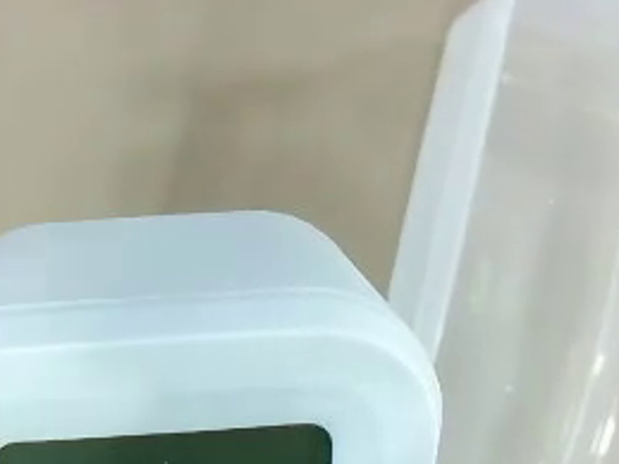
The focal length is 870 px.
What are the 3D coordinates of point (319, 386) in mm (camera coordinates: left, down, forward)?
(-1, 16, 90)

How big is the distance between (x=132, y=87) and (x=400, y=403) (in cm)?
36.1

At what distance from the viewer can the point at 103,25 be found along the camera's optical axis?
423 millimetres

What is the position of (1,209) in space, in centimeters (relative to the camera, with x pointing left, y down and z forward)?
(15.1, -1.4, 41.2)

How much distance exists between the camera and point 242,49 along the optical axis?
0.444 meters

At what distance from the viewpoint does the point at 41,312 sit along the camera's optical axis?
0.087 m

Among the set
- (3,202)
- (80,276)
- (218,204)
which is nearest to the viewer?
(80,276)

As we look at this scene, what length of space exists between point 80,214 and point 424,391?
355 mm

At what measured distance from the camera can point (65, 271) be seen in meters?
0.099

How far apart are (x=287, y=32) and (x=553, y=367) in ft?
0.806

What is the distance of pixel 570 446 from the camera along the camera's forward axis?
1.685 ft

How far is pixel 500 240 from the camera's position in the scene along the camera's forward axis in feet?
1.611

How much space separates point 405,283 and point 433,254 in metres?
0.064

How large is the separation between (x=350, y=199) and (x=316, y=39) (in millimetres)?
86

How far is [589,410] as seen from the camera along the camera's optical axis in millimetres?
517

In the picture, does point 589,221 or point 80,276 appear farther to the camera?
point 589,221

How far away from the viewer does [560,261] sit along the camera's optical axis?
50.4 centimetres

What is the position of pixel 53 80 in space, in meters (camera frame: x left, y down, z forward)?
(0.124, -0.078, 0.417)

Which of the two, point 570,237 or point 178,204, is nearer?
point 178,204

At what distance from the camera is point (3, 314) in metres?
0.086

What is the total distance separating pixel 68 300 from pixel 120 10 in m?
0.363

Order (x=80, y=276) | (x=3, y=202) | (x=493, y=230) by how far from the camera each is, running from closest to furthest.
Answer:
(x=80, y=276) < (x=3, y=202) < (x=493, y=230)

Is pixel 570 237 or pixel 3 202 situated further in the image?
pixel 570 237
